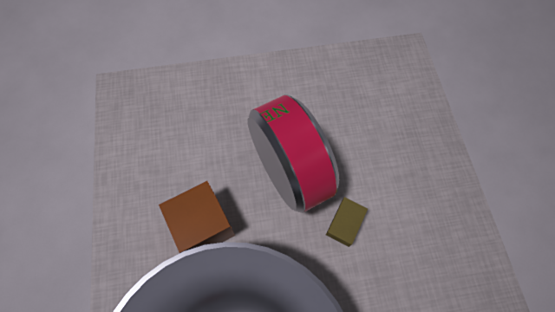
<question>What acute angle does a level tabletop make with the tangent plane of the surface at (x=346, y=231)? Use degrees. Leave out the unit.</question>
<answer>0</answer>
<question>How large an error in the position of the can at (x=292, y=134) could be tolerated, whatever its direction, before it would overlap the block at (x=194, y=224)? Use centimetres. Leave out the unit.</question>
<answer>4.7</answer>
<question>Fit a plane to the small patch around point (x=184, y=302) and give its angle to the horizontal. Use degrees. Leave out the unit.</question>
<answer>46</answer>
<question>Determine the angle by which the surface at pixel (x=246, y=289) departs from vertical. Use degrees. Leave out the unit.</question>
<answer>50</answer>
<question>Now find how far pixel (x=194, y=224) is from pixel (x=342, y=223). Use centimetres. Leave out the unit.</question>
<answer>11.3</answer>
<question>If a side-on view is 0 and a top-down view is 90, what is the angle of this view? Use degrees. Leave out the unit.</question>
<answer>68</answer>
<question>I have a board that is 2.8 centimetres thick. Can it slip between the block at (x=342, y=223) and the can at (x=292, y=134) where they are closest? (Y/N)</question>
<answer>N</answer>
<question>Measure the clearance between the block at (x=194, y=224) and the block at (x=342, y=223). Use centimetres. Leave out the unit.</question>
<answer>7.3</answer>
